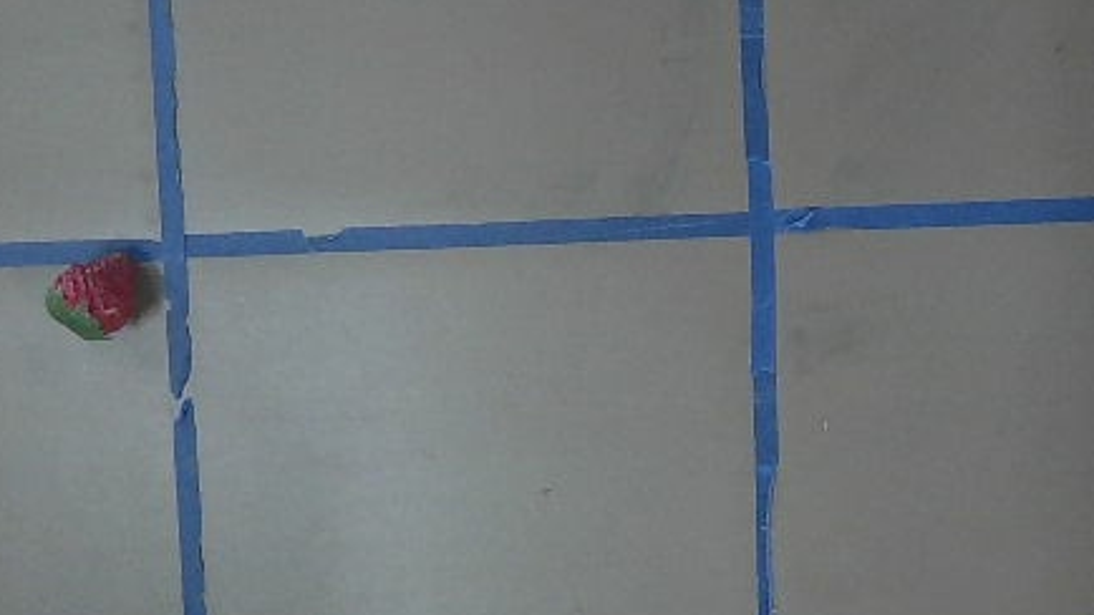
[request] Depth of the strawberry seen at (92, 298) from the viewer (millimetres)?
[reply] 458 mm
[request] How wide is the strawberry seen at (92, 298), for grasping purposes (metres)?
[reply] 0.036 m
